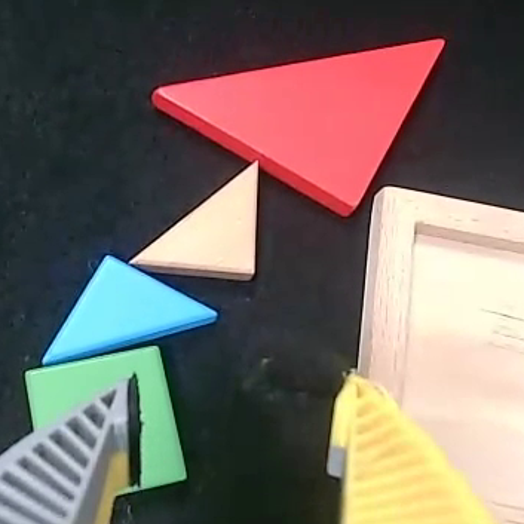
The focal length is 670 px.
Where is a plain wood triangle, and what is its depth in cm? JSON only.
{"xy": [211, 242], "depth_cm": 18.6}
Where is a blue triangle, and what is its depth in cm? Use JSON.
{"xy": [125, 309], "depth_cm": 17.8}
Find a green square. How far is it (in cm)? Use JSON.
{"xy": [60, 388], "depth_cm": 17.1}
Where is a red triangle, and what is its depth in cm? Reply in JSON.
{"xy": [321, 120], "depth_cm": 20.1}
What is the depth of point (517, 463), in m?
0.18
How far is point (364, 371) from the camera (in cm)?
18.5
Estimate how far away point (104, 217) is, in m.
0.19
